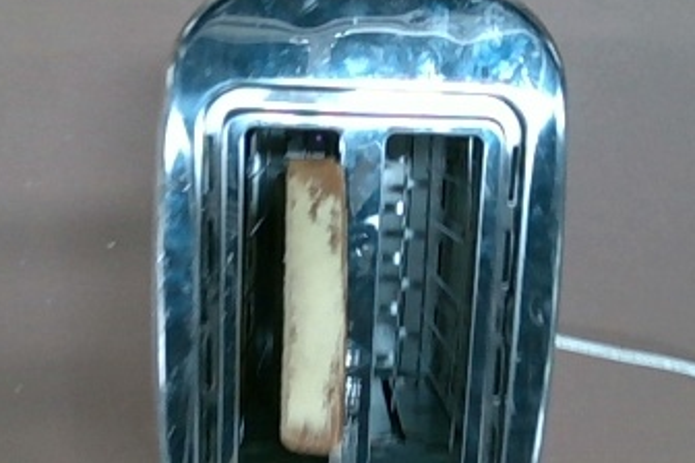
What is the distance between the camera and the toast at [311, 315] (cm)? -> 26.5 centimetres.
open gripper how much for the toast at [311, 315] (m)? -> 0.021 metres.
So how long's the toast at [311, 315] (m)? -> 0.105 metres.
